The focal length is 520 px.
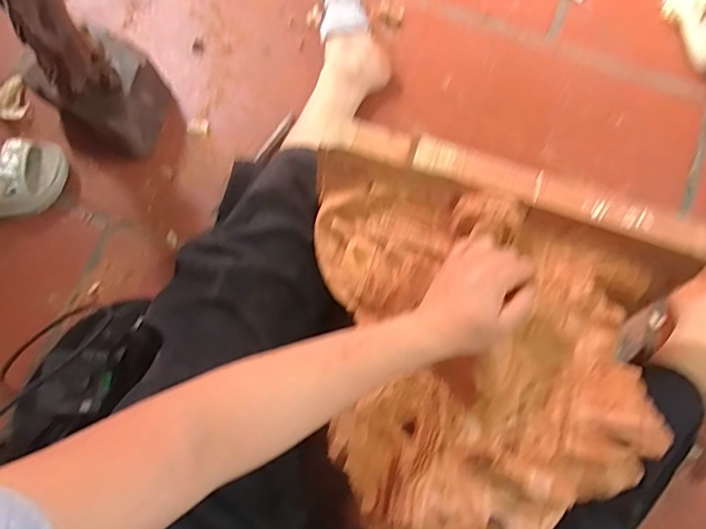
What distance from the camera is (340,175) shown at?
0.58 metres

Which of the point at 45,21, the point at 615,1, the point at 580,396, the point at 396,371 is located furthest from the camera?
the point at 615,1

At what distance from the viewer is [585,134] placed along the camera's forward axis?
2.631 ft

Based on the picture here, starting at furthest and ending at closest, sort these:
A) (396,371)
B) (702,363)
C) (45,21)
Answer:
(702,363) → (45,21) → (396,371)

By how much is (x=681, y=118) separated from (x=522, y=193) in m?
0.45

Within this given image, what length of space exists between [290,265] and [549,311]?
28.9 cm

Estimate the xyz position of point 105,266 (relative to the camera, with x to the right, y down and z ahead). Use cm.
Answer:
(-35.4, 0.3, 73.8)

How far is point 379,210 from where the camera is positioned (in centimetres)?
57.3

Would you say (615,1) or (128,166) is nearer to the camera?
(128,166)

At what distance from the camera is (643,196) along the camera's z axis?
77.4 centimetres

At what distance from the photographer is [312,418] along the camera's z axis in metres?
0.41

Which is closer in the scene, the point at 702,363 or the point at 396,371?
the point at 396,371

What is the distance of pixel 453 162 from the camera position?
545 millimetres

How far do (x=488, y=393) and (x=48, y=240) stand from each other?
645 mm

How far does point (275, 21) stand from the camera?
844 millimetres

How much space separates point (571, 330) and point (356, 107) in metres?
0.45

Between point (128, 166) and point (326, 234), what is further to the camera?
point (128, 166)

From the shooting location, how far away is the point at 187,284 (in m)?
0.57

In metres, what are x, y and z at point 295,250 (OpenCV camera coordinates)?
(-0.069, -0.017, 0.625)

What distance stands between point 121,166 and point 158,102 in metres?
0.11

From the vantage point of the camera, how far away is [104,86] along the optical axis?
685 mm

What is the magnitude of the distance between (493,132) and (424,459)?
51.0 cm

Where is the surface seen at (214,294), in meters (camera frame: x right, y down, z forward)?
(-0.148, 0.032, 0.554)
